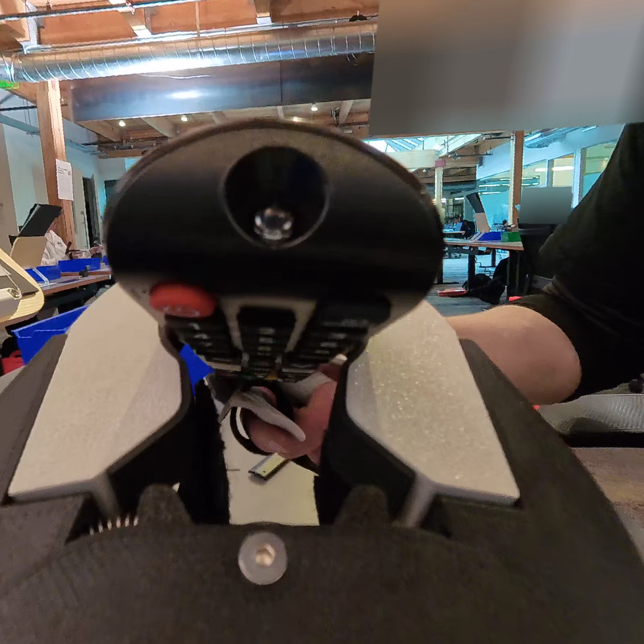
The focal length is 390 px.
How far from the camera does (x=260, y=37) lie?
3376 mm

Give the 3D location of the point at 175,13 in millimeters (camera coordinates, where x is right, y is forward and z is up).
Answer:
(-1498, 3558, 3141)

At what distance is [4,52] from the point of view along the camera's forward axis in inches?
126.84

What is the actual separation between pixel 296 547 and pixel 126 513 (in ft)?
0.107

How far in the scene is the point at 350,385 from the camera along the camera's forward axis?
0.081 meters

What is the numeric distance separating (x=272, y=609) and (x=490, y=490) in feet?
0.122

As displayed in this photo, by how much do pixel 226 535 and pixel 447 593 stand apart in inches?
1.06

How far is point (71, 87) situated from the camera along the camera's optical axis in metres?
3.982

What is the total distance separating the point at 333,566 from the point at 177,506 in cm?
2.3

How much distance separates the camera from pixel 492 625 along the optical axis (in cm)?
5.0

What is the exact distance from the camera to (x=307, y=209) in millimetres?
53

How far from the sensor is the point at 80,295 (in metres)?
2.653

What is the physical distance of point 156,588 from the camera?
0.154 feet

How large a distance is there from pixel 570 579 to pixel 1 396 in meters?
0.094

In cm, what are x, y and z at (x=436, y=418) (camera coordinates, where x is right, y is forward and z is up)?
(1.9, 7.6, -1.7)

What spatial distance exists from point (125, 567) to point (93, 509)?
0.052ft

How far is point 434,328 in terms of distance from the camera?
97mm

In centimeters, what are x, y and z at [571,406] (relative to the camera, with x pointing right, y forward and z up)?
(27.8, 51.2, -9.3)
